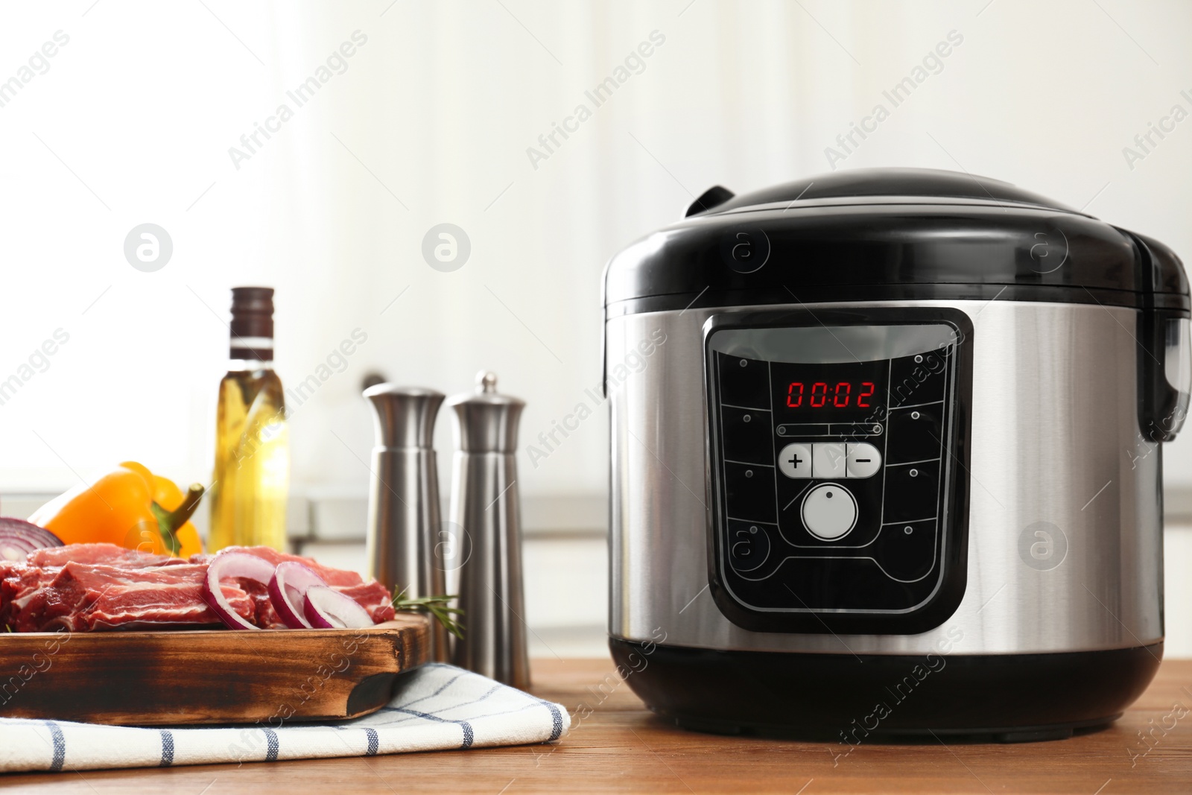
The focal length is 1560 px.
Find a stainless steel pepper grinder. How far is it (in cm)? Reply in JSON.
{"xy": [490, 534], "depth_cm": 93.1}
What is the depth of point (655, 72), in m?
1.258
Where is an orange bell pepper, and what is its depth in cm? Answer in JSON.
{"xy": [127, 512], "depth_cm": 95.3}
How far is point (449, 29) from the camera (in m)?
1.257
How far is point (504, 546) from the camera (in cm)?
93.3
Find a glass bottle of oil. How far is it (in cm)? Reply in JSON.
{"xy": [250, 433], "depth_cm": 94.7}
